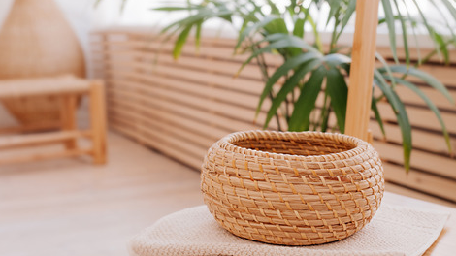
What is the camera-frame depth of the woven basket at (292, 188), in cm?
68.7
